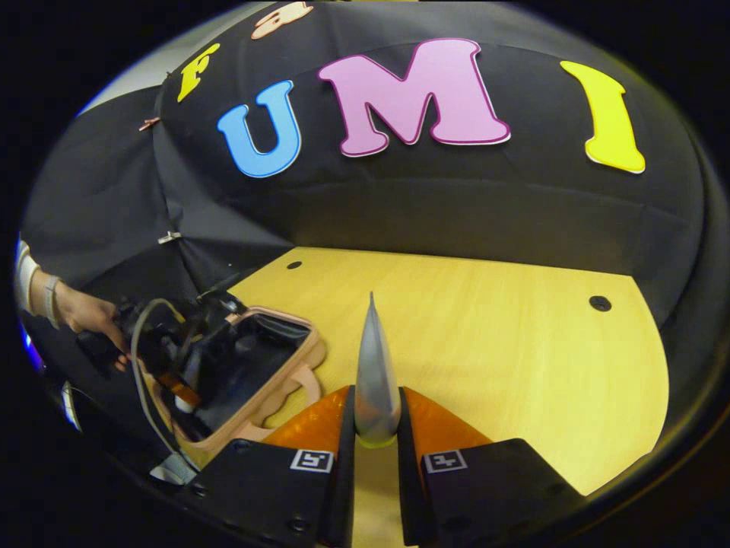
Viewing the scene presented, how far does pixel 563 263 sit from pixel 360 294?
51.8 centimetres

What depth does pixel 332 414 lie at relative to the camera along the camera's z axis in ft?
0.317

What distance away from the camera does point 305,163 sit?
58.6cm

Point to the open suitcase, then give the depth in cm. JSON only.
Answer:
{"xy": [243, 373], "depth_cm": 39.1}

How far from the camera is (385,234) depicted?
0.667m

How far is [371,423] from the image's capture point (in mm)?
87

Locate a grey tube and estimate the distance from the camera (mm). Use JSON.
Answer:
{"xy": [376, 373], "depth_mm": 91}

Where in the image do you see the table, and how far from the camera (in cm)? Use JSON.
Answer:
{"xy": [494, 342], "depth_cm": 35.4}

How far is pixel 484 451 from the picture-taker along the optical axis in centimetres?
5.4

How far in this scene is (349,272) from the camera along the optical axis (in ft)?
2.245

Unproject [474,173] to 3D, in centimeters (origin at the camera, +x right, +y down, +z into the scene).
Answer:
(22.0, -23.4, 42.3)

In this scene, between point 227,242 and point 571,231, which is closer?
point 571,231

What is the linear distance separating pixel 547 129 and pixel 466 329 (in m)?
0.468

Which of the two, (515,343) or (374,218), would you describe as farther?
(374,218)

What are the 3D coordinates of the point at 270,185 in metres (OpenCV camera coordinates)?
(-0.308, -0.327, 0.700)

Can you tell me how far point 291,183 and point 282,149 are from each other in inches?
4.89

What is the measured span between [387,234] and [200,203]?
776 millimetres

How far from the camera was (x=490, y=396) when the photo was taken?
27.2 centimetres

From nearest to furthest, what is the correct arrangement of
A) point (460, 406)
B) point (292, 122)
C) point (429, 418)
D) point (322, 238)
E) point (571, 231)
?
point (429, 418) → point (460, 406) → point (571, 231) → point (292, 122) → point (322, 238)

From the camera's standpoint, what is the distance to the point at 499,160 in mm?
374
